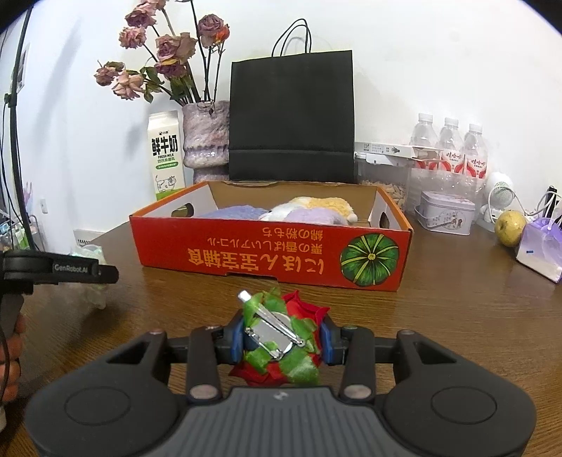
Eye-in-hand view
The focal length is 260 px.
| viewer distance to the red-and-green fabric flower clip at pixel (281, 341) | 11.1 cm |
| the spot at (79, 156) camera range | 80.1 cm |
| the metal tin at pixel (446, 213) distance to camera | 41.3 cm |
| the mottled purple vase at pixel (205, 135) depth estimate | 50.3 cm |
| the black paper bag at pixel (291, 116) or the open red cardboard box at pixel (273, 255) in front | the open red cardboard box |
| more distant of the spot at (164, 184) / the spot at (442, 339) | the spot at (164, 184) |
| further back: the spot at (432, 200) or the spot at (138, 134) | the spot at (138, 134) |
